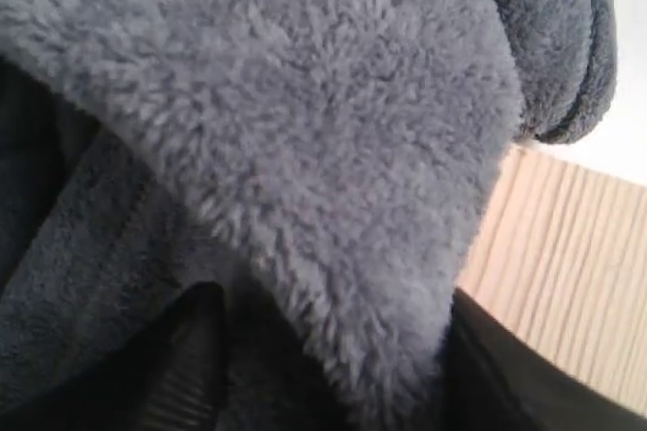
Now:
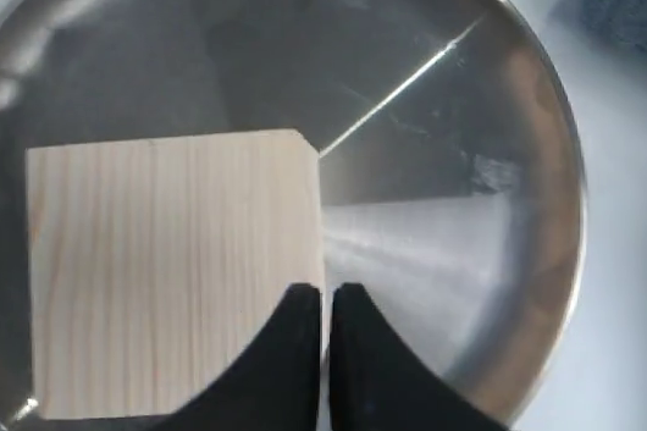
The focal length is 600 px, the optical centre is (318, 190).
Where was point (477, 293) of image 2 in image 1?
out of view
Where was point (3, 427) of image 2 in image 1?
out of view
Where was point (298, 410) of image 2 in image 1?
on the gripper
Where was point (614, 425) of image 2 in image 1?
out of view
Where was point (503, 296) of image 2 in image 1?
out of view
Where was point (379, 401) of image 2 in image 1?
on the gripper
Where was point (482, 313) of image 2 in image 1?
out of view
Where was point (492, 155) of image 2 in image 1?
out of view
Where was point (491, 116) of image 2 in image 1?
out of view
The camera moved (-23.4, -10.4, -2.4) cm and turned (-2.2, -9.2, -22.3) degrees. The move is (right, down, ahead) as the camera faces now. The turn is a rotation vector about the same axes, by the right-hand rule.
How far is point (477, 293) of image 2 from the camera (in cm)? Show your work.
In image 1: out of view, so can't triangulate
Estimated depth ~ 23.5 cm
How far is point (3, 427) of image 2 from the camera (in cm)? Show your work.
In image 1: out of view, so can't triangulate
Estimated depth ~ 25.4 cm
